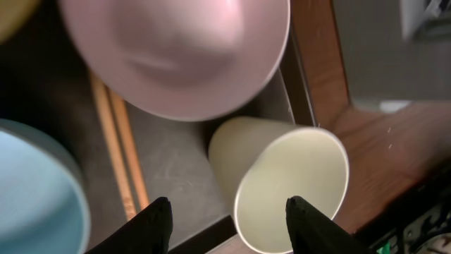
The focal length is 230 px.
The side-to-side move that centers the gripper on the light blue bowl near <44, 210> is 13 cm left.
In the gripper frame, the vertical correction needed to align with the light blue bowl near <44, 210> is 5 cm down.
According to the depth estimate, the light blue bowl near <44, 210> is 16 cm from the camera.
